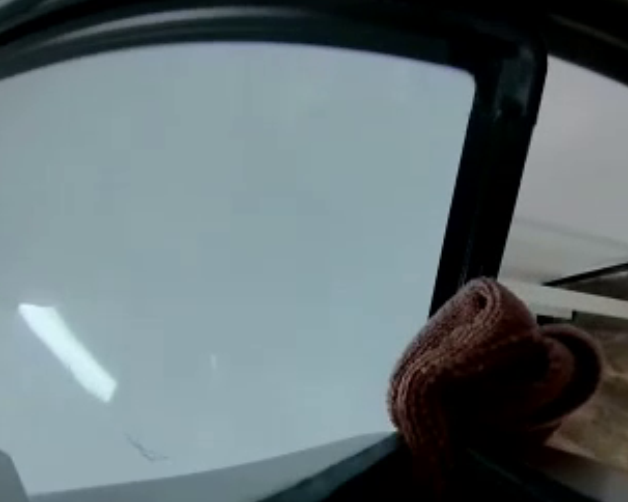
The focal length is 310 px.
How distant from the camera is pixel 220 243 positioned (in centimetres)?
11.9

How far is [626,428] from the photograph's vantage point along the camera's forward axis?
57.7 centimetres

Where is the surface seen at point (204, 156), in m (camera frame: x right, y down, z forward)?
(-0.039, -0.032, 0.113)

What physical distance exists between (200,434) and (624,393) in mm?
1210

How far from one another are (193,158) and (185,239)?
0.095 feet

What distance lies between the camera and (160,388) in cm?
14.2

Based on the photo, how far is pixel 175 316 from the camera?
0.427 feet

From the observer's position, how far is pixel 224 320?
0.126 m

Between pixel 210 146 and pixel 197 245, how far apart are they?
3.5 cm

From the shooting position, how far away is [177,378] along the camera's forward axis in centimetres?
13.8

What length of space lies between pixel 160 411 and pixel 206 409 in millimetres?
27

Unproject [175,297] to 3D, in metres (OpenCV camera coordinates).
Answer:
(-0.055, 0.017, 0.128)

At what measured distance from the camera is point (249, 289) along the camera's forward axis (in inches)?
4.74

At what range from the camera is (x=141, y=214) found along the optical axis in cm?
12.3

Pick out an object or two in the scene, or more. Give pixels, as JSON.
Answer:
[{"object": "cloth", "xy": [471, 364]}]
